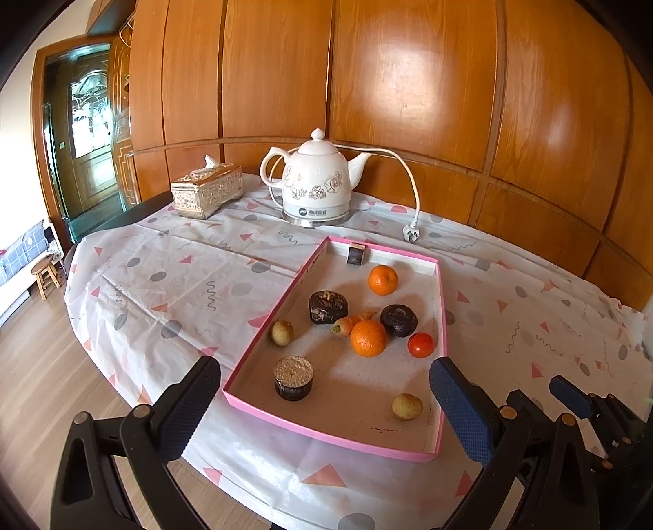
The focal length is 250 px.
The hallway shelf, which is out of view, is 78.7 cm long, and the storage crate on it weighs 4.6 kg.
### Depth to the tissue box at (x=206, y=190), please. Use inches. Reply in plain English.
About 20.0 inches.

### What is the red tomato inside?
A pink-edged tray

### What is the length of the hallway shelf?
78.7 cm

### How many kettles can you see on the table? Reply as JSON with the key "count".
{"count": 1}

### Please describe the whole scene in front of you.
A table with a white patterned cloth stands against a curved wall of glossy wooden panels. On it are a white floral electric kettle, an ornate tissue box and a shallow pink-edged tray holding fruit and a few dark items. A doorway and a wooden floor are visible on the left, and dark gripper parts reach in from the bottom.

